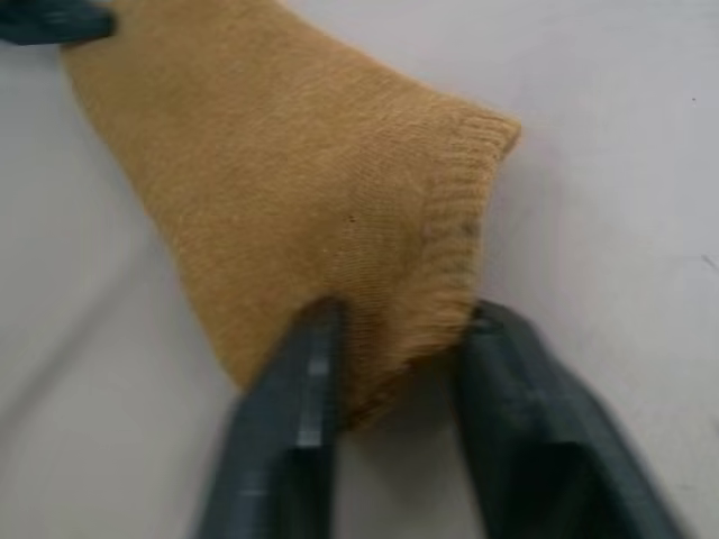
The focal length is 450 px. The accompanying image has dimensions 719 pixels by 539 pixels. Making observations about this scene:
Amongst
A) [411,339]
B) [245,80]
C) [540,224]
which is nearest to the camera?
[411,339]

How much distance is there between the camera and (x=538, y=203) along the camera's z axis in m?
0.106

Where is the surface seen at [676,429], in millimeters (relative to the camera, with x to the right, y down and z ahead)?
(63, 31, 85)

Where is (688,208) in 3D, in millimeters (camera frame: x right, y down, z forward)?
(82, -15, 106)

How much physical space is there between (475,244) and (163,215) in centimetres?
8.0

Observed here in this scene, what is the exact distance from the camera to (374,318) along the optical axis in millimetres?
90

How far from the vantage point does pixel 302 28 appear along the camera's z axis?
130 millimetres

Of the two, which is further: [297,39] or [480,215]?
[297,39]

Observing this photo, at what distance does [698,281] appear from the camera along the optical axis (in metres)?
0.098

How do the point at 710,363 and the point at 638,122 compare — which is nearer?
the point at 710,363

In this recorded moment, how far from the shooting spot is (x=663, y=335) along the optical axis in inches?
3.66

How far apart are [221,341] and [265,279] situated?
0.057 feet

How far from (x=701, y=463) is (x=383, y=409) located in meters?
0.060

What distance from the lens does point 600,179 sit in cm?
11.0

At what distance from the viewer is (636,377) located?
0.293ft

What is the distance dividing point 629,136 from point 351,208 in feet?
0.256

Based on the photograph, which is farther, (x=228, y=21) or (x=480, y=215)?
(x=228, y=21)

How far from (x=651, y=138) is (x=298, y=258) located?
0.098 m

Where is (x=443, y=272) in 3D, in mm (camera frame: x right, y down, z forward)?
(17, 0, 83)

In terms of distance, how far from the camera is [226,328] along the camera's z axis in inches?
3.98

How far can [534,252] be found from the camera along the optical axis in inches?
3.93

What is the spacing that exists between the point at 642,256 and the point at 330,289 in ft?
0.236

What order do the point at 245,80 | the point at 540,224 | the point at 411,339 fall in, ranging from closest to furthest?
the point at 411,339, the point at 540,224, the point at 245,80
